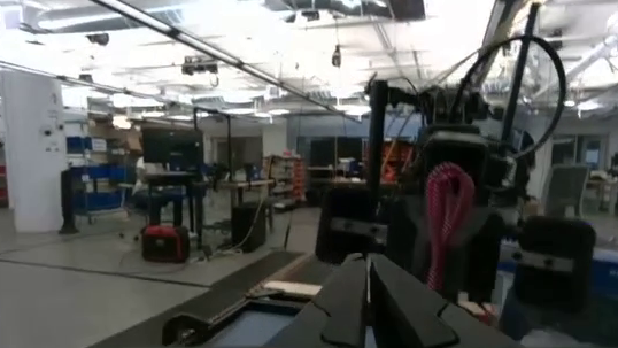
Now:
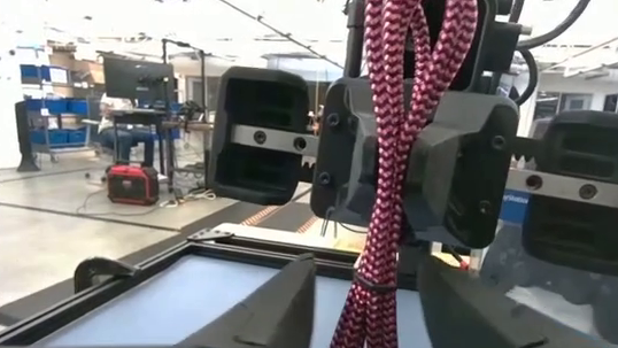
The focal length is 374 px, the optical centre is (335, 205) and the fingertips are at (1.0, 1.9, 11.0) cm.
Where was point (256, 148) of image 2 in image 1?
[345, 232]
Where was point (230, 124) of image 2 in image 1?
[328, 217]
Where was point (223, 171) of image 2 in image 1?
[323, 247]
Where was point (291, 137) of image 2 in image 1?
[368, 226]
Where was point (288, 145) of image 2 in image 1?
[366, 230]
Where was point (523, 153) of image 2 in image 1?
[511, 236]
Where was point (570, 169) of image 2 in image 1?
[538, 249]
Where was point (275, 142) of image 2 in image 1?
[357, 229]
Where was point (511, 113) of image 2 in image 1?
[498, 218]
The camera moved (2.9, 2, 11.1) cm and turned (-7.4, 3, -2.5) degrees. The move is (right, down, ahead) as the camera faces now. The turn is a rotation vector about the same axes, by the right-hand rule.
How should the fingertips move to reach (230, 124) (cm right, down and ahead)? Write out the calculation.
Match in image 1: (328, 217)
Lens distortion: small
Without the rotation = (328, 217) rotated by (7.4, -3, 2.5) degrees = (309, 168)
Shift in x = 309 - 230 = 79 px
Pixels from centre = 309 - 335 = -26 px
Depth = (focal length * move right - pixels from centre * move ahead) / shift = (374 * 2.9 - (-26) * 11.1) / 79 = (1084.6 - (-288.6)) / 79 = 1373.2 / 79 = 17.4 cm
Right of the camera = (x - centre x) * depth / focal length = (230 - 335) * 17.4 / 374 = -4.9 cm
Down from the camera = (y - centre y) * depth / focal length = (124 - 205) * 17.4 / 374 = -3.8 cm
Offset = (right, down, depth) - fingertips = (-4.9, -3.8, 17.4) - (1.0, 1.9, 11.0) = (-5.9, -5.7, 6.4) cm
Is that point where the fingertips would close? no
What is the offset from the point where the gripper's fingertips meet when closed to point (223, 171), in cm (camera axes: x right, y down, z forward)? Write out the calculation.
Match in image 1: (323, 247)
Lens distortion: small
Without the rotation = (323, 247) rotated by (7.4, -3, 2.5) degrees = (303, 198)
Shift in x = 303 - 223 = 80 px
Pixels from centre = 303 - 335 = -32 px
Depth = (focal length * move right - pixels from centre * move ahead) / shift = (374 * 2.9 - (-32) * 11.1) / 80 = (1084.6 - (-355.2)) / 80 = 1439.8 / 80 = 18.0 cm
Right of the camera = (x - centre x) * depth / focal length = (223 - 335) * 18.0 / 374 = -5.4 cm
Down from the camera = (y - centre y) * depth / focal length = (171 - 205) * 18.0 / 374 = -1.6 cm
Offset = (right, down, depth) - fingertips = (-5.4, -1.6, 18.0) - (1.0, 1.9, 11.0) = (-6.4, -3.5, 7.0) cm
Is that point where the fingertips would close? no
